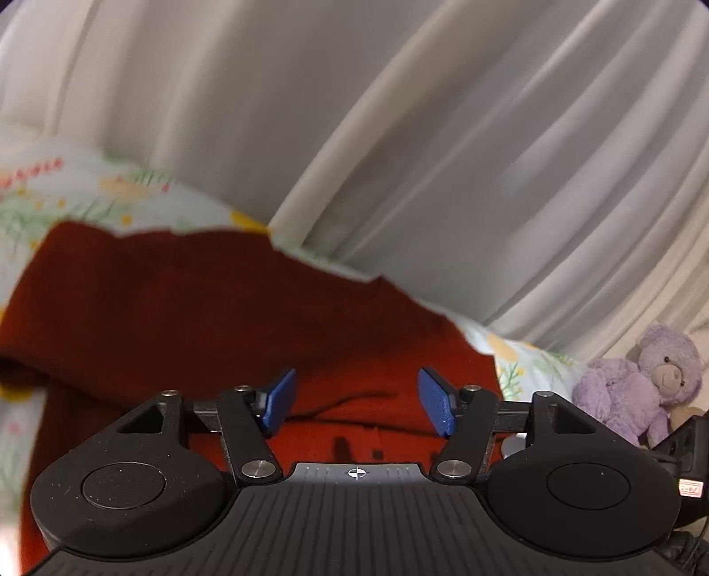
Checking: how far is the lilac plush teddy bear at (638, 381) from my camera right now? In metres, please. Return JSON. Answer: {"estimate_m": 0.455}
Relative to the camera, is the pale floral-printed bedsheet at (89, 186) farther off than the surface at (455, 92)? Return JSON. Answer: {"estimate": false}
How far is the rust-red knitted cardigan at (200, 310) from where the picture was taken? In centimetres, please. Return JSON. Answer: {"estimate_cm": 24.2}
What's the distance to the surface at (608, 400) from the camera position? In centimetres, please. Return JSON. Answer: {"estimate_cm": 47.9}
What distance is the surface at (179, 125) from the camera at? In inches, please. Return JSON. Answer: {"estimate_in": 12.6}
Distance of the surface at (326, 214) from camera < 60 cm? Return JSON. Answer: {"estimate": true}
